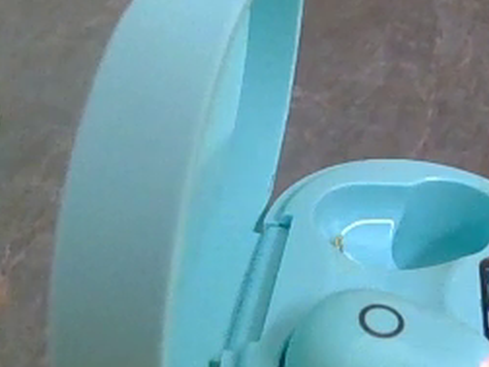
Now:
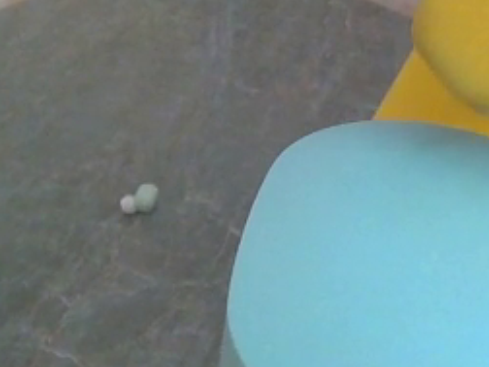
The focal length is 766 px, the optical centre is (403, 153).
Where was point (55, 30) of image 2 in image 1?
out of view
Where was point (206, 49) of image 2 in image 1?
out of view
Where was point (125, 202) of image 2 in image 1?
hidden
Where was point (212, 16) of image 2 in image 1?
out of view
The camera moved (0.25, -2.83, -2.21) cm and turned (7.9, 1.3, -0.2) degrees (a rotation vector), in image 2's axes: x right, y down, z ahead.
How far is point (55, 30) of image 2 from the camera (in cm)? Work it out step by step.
In image 1: out of view, so can't triangulate
Depth by eye ≈ 67.5 cm
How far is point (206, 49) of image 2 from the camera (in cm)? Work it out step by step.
In image 1: out of view, so can't triangulate
Depth by eye ≈ 69.1 cm
